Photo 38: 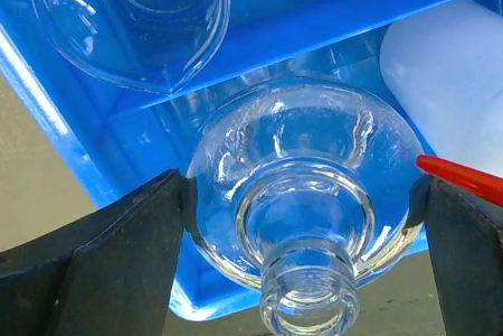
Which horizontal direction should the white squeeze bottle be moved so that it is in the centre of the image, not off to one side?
left
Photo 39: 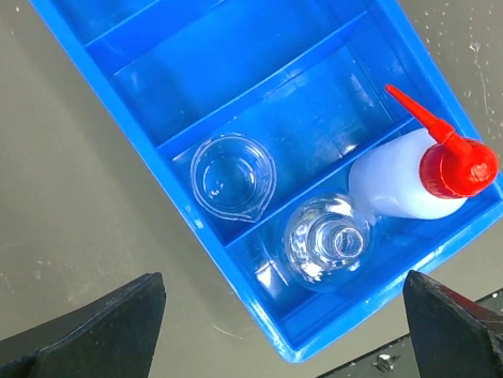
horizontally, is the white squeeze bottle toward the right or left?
right
